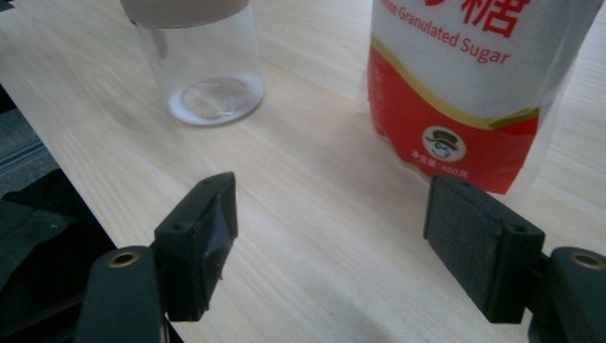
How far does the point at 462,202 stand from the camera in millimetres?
83

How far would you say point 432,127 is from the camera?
6.33 inches

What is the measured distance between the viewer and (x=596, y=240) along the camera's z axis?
0.163 m

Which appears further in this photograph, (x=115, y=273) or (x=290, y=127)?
(x=290, y=127)

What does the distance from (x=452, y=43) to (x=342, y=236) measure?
0.347ft

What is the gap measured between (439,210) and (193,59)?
171mm

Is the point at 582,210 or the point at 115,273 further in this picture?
the point at 582,210

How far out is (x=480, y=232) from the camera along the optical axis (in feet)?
0.246

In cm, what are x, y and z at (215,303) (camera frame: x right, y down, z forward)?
(-4.1, 6.3, 14.7)

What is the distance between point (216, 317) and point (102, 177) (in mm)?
131

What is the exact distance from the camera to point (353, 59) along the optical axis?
0.967 feet

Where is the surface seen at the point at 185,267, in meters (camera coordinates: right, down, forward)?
(-0.025, 0.021, 0.067)

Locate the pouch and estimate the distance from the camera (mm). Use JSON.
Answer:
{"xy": [473, 86], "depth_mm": 132}

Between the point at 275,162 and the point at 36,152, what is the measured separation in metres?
1.355

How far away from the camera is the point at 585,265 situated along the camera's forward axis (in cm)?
6.1

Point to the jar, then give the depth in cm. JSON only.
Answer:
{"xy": [203, 65], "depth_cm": 20.0}

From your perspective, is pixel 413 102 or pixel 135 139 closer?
pixel 413 102

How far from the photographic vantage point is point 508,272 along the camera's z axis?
2.68 inches

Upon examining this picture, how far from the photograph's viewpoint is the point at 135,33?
35.6cm
